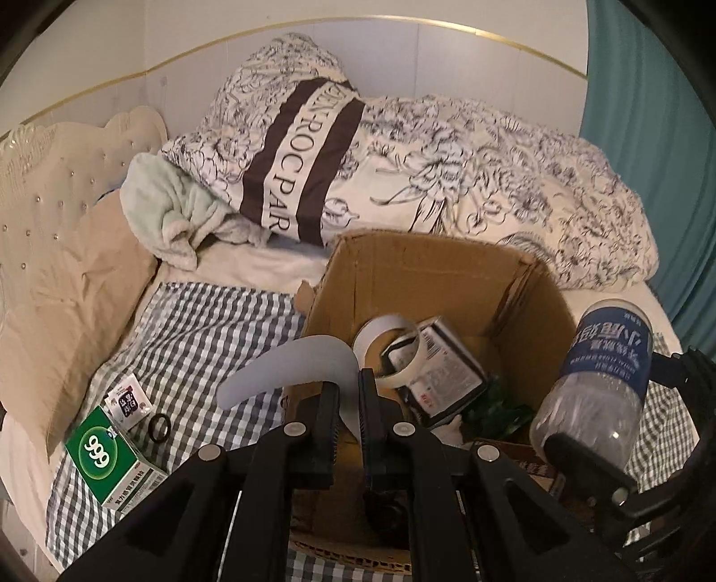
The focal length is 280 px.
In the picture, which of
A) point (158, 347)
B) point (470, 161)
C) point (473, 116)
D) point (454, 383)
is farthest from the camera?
point (473, 116)

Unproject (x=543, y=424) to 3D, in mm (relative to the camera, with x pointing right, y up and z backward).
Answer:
(88, -53, -93)

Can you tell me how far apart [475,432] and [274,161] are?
431 millimetres

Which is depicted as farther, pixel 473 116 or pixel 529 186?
pixel 473 116

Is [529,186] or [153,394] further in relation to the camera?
[529,186]

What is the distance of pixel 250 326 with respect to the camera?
36.6cm

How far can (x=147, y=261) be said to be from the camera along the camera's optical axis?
42.2 cm

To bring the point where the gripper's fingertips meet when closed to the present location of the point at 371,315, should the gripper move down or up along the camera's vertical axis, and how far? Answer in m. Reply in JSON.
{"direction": "up", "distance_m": 0.024}

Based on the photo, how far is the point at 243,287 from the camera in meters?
0.422

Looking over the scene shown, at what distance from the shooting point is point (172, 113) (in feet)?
3.081

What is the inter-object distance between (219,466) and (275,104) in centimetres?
48.6

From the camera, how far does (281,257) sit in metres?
0.485

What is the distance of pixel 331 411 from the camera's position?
89 millimetres

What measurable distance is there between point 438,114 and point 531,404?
0.558 m

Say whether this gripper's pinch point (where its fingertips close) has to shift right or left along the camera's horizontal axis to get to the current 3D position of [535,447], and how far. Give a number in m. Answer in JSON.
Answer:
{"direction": "right", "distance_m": 0.091}

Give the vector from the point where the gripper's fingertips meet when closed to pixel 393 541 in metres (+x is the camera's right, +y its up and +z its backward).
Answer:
(0.041, -0.172, -0.046)

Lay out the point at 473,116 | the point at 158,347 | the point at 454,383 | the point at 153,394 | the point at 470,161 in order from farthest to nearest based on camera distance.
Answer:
the point at 473,116
the point at 470,161
the point at 158,347
the point at 153,394
the point at 454,383

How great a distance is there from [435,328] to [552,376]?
0.495 feet

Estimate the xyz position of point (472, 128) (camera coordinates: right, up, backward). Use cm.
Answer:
(24.7, 35.3, -42.0)

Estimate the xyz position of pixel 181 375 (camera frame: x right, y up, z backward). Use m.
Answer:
(-0.218, -0.090, -0.309)

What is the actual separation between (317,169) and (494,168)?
293 mm

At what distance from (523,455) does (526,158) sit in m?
0.600

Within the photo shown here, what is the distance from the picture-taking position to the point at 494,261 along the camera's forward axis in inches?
10.20

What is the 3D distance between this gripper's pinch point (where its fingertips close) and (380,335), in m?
0.198

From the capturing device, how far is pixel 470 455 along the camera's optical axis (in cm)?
6.8

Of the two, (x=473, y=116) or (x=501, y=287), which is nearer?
(x=501, y=287)

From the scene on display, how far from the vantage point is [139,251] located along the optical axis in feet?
1.335
